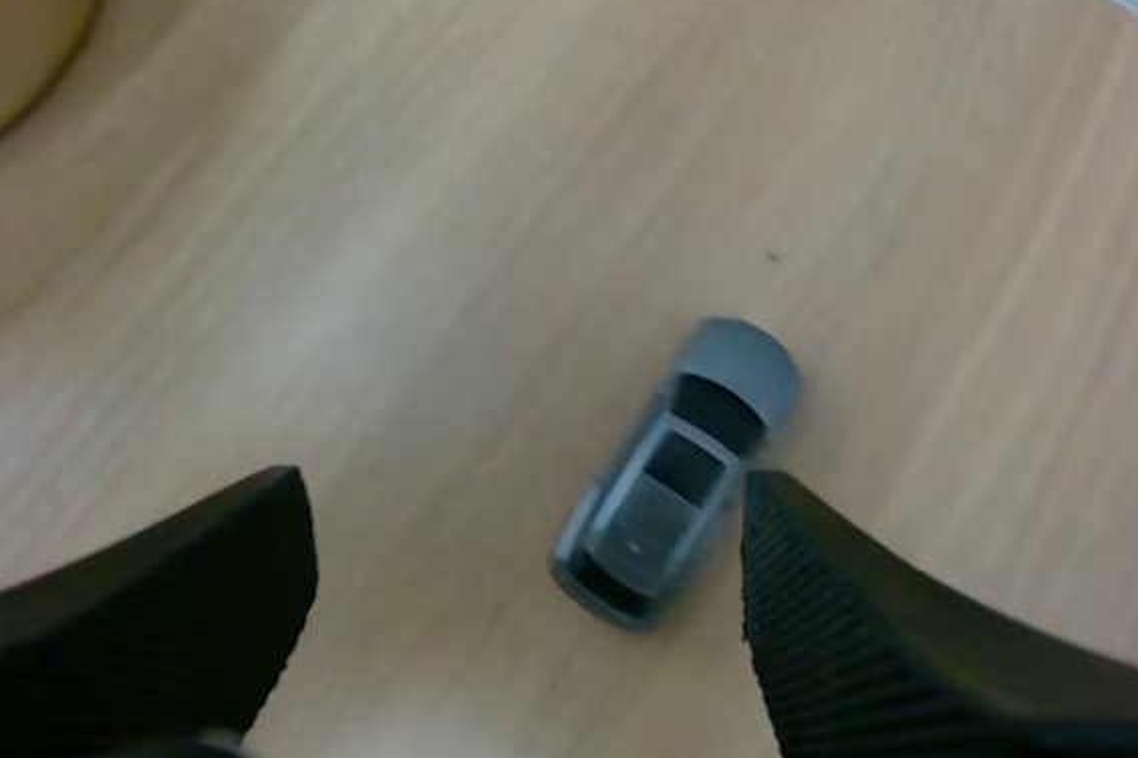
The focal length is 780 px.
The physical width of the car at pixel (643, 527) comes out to 1.0 in.
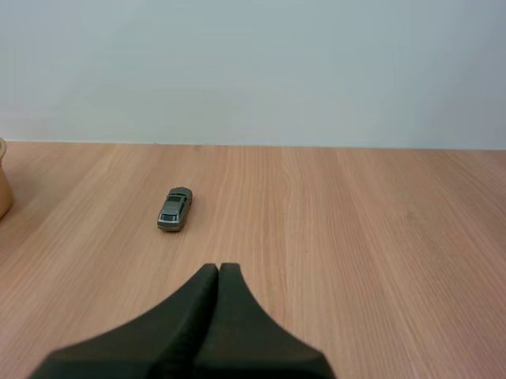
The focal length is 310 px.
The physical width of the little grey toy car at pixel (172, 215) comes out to 1.0 in.
